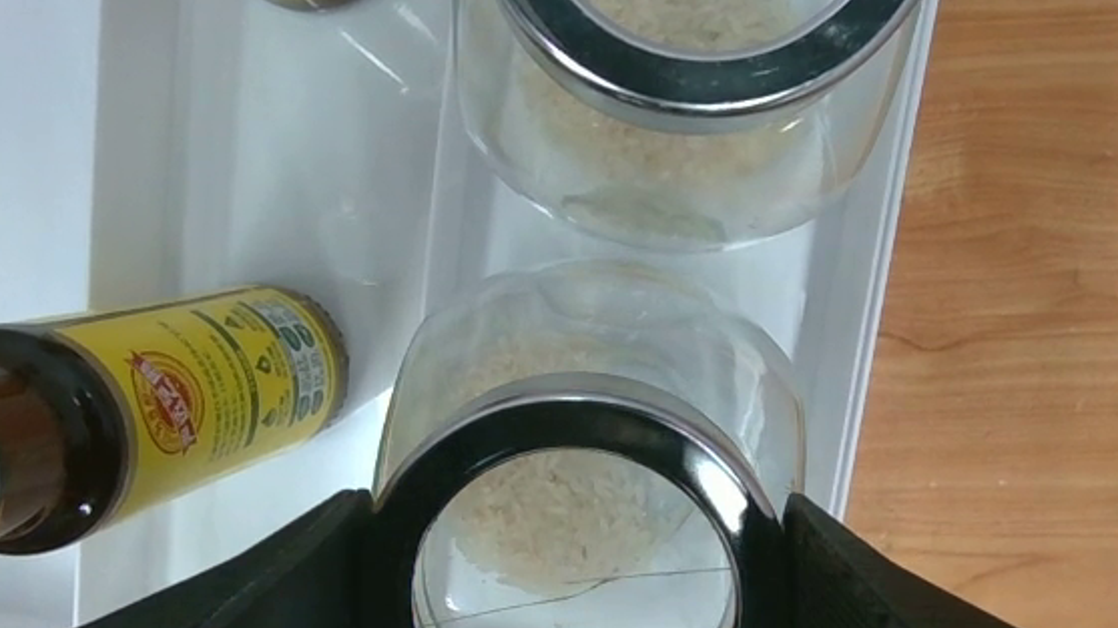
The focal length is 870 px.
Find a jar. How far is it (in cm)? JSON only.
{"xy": [571, 618], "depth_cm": 14.9}
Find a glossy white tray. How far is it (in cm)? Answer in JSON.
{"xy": [135, 137], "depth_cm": 22.0}
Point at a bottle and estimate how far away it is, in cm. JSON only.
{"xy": [51, 424], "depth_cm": 12.4}
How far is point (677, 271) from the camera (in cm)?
22.6
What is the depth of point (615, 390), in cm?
13.0
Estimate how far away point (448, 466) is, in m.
0.128
